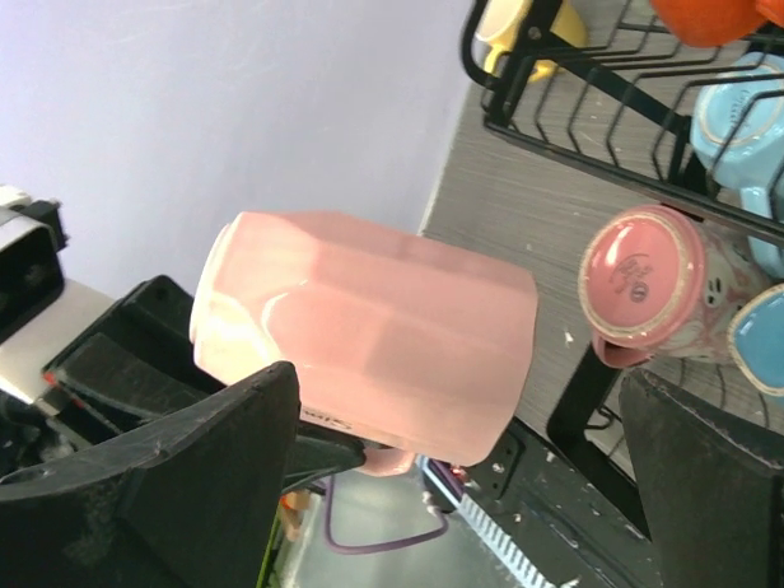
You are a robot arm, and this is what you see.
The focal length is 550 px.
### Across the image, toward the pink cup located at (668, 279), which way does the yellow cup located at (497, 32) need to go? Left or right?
right

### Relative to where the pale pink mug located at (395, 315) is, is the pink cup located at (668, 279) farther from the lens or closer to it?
farther

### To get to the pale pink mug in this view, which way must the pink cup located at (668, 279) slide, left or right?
left

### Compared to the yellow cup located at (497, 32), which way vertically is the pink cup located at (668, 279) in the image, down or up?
down

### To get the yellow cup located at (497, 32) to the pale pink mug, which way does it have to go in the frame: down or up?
down

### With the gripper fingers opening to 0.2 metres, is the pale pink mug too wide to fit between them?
no

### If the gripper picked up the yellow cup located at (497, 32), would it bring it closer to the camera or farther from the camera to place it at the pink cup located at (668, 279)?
closer

